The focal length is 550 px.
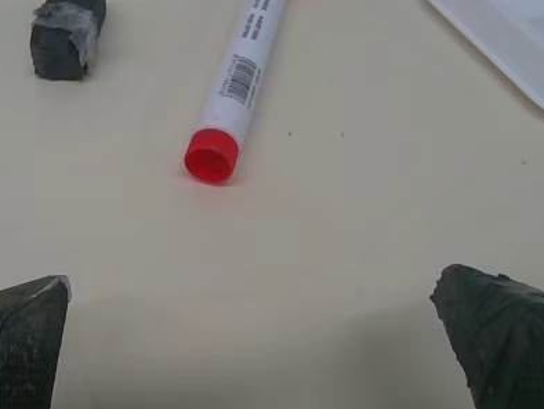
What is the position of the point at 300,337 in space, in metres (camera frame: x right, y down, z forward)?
(0.006, 0.031, 0.128)

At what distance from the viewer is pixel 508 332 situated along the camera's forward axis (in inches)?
3.27

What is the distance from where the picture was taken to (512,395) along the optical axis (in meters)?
0.081

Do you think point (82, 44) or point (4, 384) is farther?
point (82, 44)

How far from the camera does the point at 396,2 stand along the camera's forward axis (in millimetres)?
226

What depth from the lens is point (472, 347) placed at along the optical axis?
0.092 metres

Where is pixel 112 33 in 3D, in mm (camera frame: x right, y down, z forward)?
(-54, -57, 185)

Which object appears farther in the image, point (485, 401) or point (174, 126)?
point (174, 126)

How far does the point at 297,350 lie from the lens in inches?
4.95

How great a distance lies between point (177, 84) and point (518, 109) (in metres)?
0.115

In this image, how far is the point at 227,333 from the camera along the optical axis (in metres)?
0.126

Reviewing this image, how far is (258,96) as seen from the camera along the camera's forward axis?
7.02 inches

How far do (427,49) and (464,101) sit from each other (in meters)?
0.027

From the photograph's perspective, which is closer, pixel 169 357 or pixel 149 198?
pixel 169 357

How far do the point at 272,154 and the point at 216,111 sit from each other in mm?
23

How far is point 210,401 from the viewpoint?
115mm

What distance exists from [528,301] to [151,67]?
5.33 inches

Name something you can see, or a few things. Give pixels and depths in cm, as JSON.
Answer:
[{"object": "red marker", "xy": [247, 47], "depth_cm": 17.3}]
